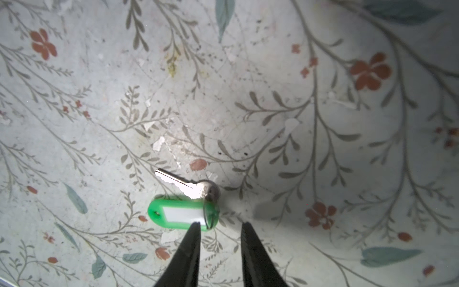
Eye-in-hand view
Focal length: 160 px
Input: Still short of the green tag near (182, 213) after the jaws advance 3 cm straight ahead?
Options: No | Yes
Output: No
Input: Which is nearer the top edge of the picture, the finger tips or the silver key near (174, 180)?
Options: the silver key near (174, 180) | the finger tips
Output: the silver key near (174, 180)
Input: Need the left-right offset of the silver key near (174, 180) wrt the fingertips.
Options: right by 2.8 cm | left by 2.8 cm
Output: left by 2.8 cm
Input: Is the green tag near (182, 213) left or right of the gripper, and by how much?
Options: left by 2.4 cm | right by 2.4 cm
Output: left by 2.4 cm
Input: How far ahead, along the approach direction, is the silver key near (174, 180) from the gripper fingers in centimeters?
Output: 1.9 cm
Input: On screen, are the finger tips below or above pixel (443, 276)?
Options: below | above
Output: above
